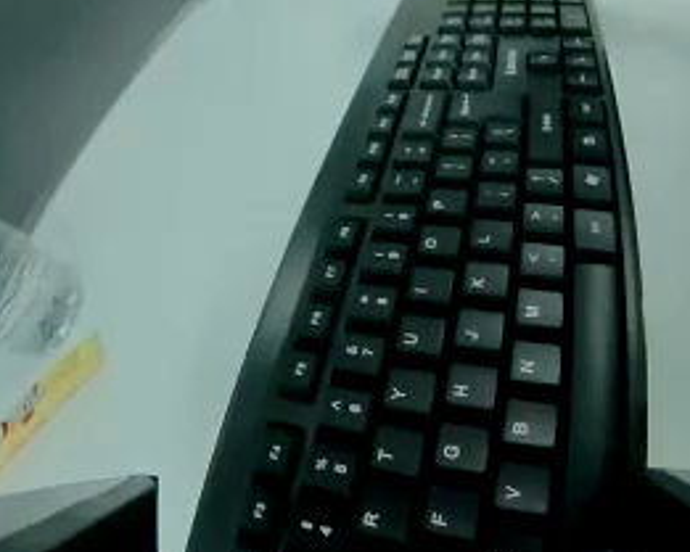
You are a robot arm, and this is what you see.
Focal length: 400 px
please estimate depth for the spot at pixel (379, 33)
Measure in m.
0.292 m

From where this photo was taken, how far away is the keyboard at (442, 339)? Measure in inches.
4.5 in

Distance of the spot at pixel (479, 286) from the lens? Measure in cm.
11.7 cm

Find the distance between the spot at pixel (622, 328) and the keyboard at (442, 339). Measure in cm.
5.5 cm

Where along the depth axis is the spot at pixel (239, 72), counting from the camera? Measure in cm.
33.1 cm

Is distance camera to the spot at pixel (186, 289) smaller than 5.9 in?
No

